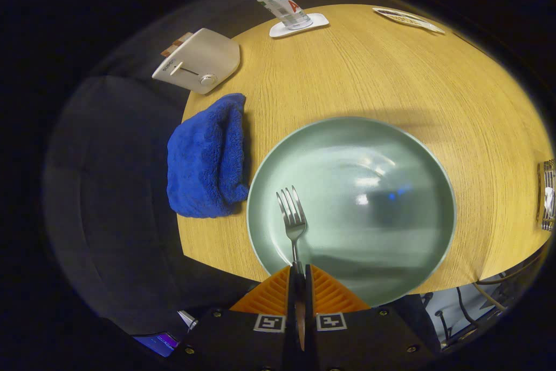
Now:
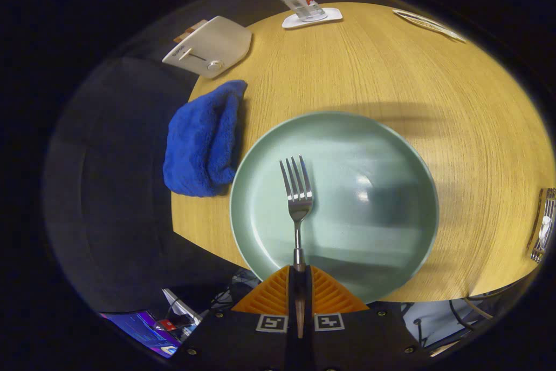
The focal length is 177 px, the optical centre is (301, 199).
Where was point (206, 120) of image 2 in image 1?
[212, 136]
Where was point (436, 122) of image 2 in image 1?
[438, 118]
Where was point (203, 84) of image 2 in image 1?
[196, 100]
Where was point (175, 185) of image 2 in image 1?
[183, 208]
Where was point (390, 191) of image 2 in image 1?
[407, 193]
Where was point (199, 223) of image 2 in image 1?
[212, 244]
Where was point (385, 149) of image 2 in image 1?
[399, 151]
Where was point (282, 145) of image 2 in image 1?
[294, 156]
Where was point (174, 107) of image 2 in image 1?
[170, 126]
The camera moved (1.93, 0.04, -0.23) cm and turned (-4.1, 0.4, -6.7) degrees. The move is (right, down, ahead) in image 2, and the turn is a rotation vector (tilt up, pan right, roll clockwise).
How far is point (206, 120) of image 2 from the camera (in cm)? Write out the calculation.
In image 1: (212, 136)
Lens distortion: too large to triangulate
Depth by eye ≈ 17.1 cm
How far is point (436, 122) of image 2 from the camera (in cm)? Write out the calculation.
In image 1: (438, 118)
Lens distortion: too large to triangulate
Depth by eye ≈ 12.0 cm
